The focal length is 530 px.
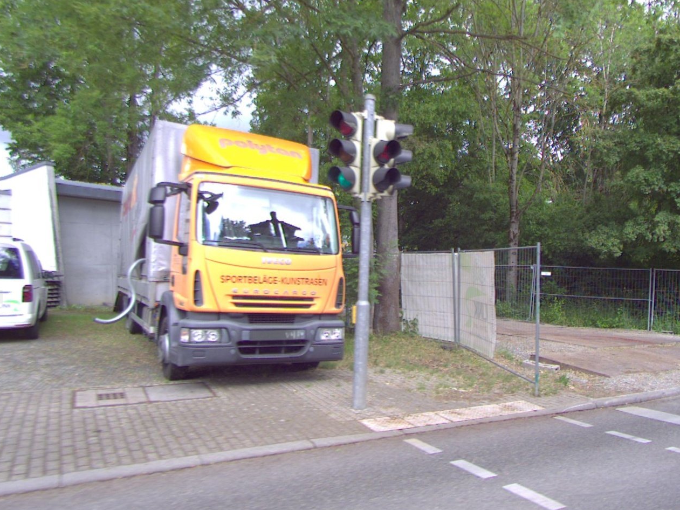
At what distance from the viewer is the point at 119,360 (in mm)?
8287

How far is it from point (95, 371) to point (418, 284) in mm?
6267

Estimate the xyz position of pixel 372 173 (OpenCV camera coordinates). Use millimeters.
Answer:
(357, -841, 5724)

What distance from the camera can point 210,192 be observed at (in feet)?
22.0

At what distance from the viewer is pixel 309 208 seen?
8.34 meters

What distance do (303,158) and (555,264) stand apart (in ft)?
44.9

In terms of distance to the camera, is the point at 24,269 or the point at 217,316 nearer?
the point at 217,316

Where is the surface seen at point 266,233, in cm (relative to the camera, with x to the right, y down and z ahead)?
(-111, -32, 827)

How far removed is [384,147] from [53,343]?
23.3 ft

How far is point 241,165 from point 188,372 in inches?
115

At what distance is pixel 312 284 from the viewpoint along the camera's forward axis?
22.9 feet

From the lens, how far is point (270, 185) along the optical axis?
7.07 m

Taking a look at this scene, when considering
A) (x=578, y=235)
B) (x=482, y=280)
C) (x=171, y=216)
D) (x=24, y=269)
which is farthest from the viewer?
(x=578, y=235)

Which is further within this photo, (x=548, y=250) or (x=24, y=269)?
(x=548, y=250)

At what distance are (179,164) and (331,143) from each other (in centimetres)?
283

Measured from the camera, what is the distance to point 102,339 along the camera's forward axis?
33.4 feet

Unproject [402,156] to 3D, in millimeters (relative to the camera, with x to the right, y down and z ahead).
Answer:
(704, -1067, 6006)

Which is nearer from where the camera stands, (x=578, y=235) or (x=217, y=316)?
(x=217, y=316)

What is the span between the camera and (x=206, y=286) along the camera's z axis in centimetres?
643

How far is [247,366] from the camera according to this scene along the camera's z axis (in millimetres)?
7931

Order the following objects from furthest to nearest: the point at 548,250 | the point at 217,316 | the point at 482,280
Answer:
the point at 548,250 → the point at 482,280 → the point at 217,316

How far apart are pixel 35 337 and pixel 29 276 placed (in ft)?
3.57

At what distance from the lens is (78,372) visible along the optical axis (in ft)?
24.8
